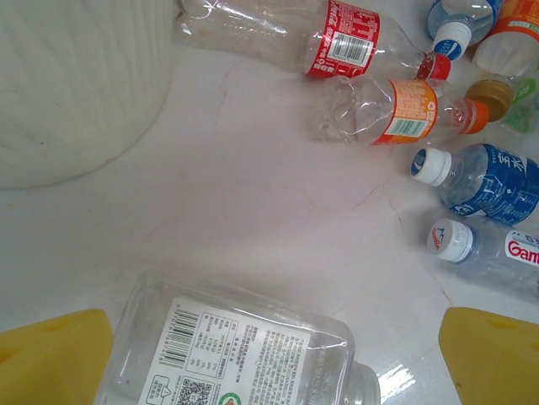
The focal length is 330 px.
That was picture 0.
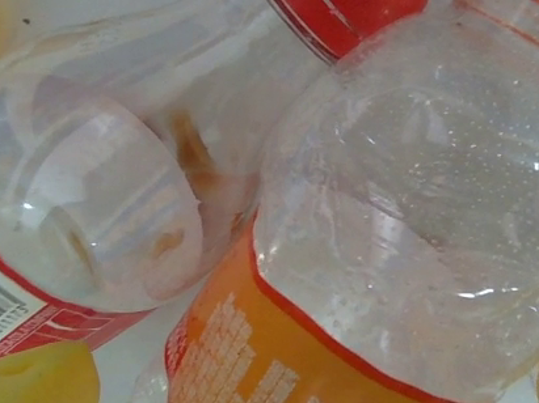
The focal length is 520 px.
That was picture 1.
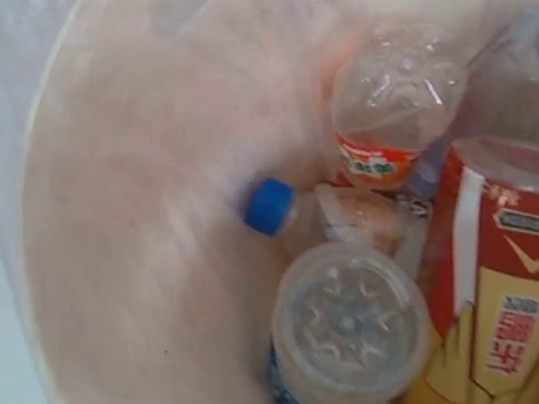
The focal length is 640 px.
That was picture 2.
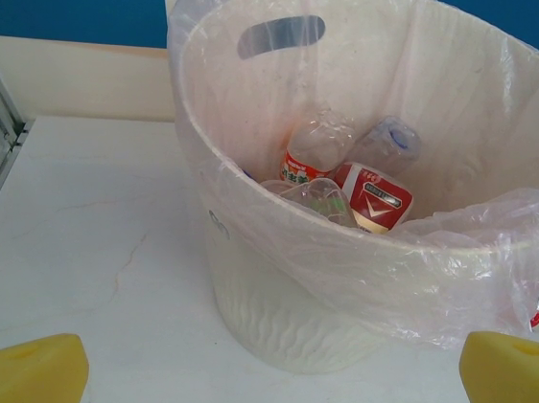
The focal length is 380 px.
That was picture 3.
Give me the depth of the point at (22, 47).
20.6 inches
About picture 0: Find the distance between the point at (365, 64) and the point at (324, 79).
1.9 inches
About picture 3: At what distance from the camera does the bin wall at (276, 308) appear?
10.4 inches
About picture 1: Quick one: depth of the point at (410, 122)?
2.9 inches
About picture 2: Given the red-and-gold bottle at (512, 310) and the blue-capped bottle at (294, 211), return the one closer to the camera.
The red-and-gold bottle
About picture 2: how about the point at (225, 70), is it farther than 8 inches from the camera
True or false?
True
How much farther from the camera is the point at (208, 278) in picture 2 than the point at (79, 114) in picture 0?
5.3 inches
